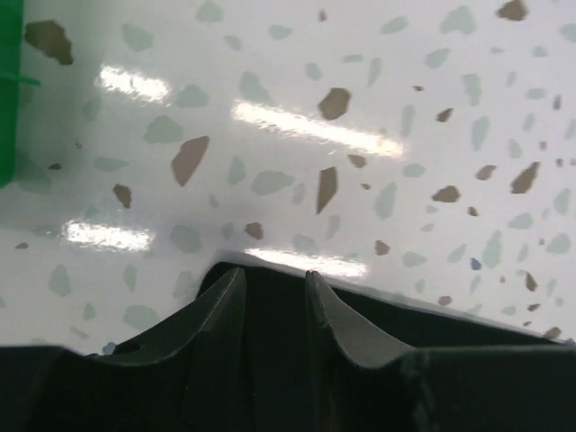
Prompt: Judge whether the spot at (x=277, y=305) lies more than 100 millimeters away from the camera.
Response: yes

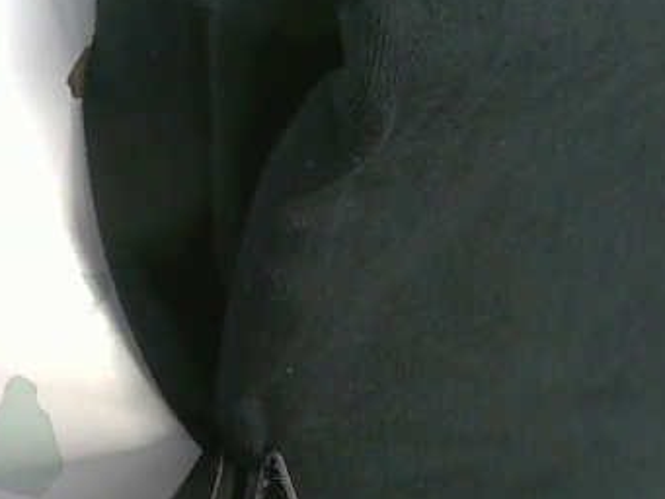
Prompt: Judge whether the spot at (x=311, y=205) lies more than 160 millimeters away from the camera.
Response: no

